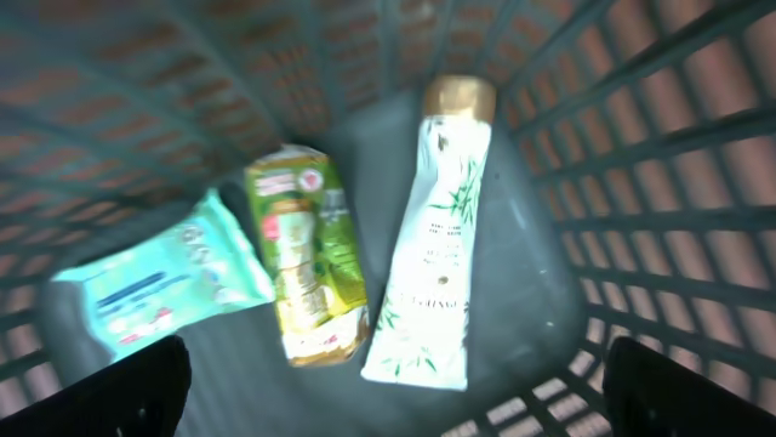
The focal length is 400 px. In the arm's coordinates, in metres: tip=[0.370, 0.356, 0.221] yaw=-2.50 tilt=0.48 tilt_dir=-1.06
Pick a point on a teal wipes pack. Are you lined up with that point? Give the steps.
Teal wipes pack: at (189, 277)
Where the gripper would land: (370, 270)
Gap right in the image ~ -0.122 m
Gap up in the image ~ -0.003 m
Image right, in the arm's axes = (cos(yaw), sin(yaw)) = (cos(-2.50), sin(-2.50)) = (-0.801, -0.598)
Image up, in the arm's axes = (-sin(yaw), cos(yaw)) = (0.598, -0.801)
Move = gap right * image right + gap up * image up = -0.122 * (-0.801, -0.598) + (-0.003) * (0.598, -0.801) = (0.096, 0.075) m
Target = tip + move = (0.370, 0.356) + (0.096, 0.075) = (0.466, 0.431) m
Length of the move = sqrt(0.096**2 + 0.075**2) = 0.122 m
Lined up (within 0.02 m)? 0.122 >= 0.02, so no
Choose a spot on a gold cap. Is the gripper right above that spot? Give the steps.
Gold cap: at (458, 95)
Where the gripper would land: (370, 270)
Gap right in the image ~ 0.056 m
Gap up in the image ~ 0.118 m
Image right, in the arm's axes = (cos(yaw), sin(yaw)) = (cos(-2.50), sin(-2.50)) = (-0.801, -0.598)
Image up, in the arm's axes = (-sin(yaw), cos(yaw)) = (0.598, -0.801)
Move = gap right * image right + gap up * image up = 0.056 * (-0.801, -0.598) + 0.118 * (0.598, -0.801) = (0.026, -0.128) m
Target = tip + move = (0.370, 0.356) + (0.026, -0.128) = (0.396, 0.228) m
Length of the move = sqrt(0.026**2 + (-0.128)**2) = 0.131 m
Lined up (within 0.02 m)? 0.131 >= 0.02, so no
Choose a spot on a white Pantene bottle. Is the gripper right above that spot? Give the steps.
White Pantene bottle: at (416, 357)
Where the gripper would land: (370, 270)
Gap right in the image ~ 0.033 m
Gap up in the image ~ -0.058 m
Image right, in the arm's axes = (cos(yaw), sin(yaw)) = (cos(-2.50), sin(-2.50)) = (-0.801, -0.598)
Image up, in the arm's axes = (-sin(yaw), cos(yaw)) = (0.598, -0.801)
Move = gap right * image right + gap up * image up = 0.033 * (-0.801, -0.598) + (-0.058) * (0.598, -0.801) = (-0.061, 0.027) m
Target = tip + move = (0.370, 0.356) + (-0.061, 0.027) = (0.309, 0.383) m
Length of the move = sqrt((-0.061)**2 + 0.027**2) = 0.067 m
Lined up (within 0.02 m)? 0.067 >= 0.02, so no
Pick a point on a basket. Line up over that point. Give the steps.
Basket: at (158, 90)
Where the gripper would land: (370, 270)
Gap right in the image ~ -0.096 m
Gap up in the image ~ 0.090 m
Image right, in the arm's axes = (cos(yaw), sin(yaw)) = (cos(-2.50), sin(-2.50)) = (-0.801, -0.598)
Image up, in the arm's axes = (-sin(yaw), cos(yaw)) = (0.598, -0.801)
Move = gap right * image right + gap up * image up = -0.096 * (-0.801, -0.598) + 0.090 * (0.598, -0.801) = (0.131, -0.015) m
Target = tip + move = (0.370, 0.356) + (0.131, -0.015) = (0.501, 0.341) m
Length of the move = sqrt(0.131**2 + (-0.015)**2) = 0.132 m
Already lined up (within 0.02 m)? 0.132 >= 0.02, so no
